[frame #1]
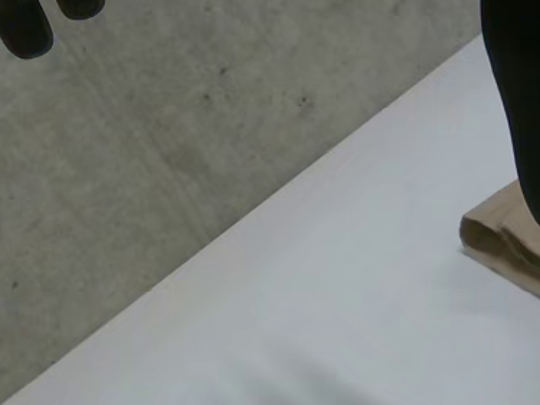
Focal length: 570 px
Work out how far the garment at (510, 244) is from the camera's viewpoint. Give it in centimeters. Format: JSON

{"result_cm": 33.6}

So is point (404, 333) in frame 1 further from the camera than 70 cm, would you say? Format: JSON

{"result": false}

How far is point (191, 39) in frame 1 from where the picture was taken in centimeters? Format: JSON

{"result_cm": 68.5}

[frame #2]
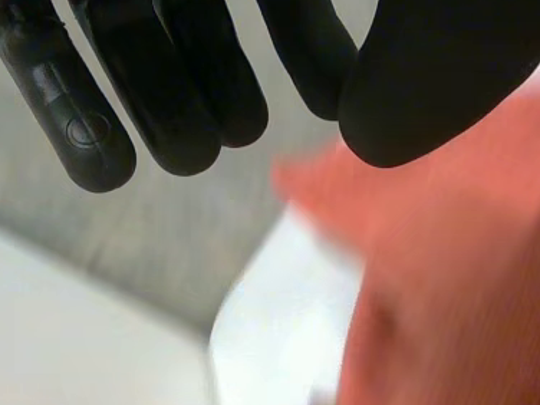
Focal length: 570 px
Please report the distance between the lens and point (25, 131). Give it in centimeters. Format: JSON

{"result_cm": 50.9}

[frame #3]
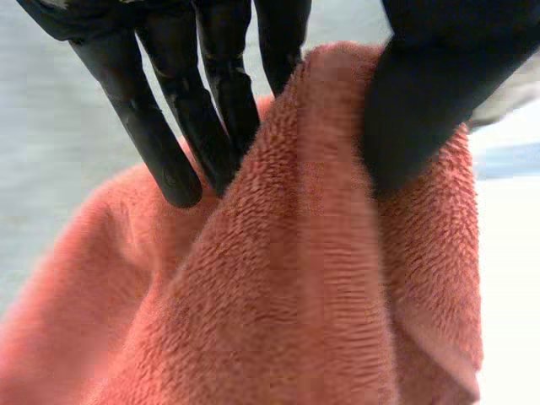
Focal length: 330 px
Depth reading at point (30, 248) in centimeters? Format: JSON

{"result_cm": 54.4}

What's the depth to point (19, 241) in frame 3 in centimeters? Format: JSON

{"result_cm": 53.6}

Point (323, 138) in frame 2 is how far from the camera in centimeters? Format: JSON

{"result_cm": 56.7}

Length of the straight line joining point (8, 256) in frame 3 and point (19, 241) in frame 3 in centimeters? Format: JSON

{"result_cm": 2.8}

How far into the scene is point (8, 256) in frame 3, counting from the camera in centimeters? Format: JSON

{"result_cm": 53.0}

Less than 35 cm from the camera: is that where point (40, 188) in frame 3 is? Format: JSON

{"result": false}

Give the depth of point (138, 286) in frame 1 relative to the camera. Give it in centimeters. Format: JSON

{"result_cm": 67.6}

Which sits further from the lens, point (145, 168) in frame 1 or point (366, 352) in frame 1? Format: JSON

{"result": "point (145, 168) in frame 1"}

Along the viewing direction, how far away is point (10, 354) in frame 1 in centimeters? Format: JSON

{"result_cm": 62.1}

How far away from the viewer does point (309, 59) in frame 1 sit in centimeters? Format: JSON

{"result_cm": 75.3}

